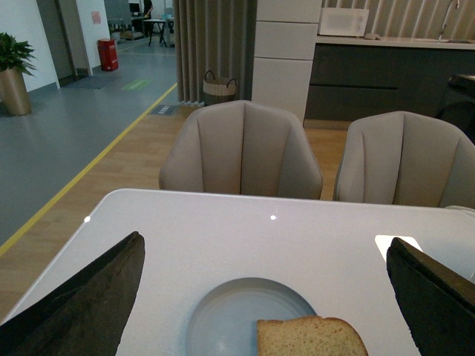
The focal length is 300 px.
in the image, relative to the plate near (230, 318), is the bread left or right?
right

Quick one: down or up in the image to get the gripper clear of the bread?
up

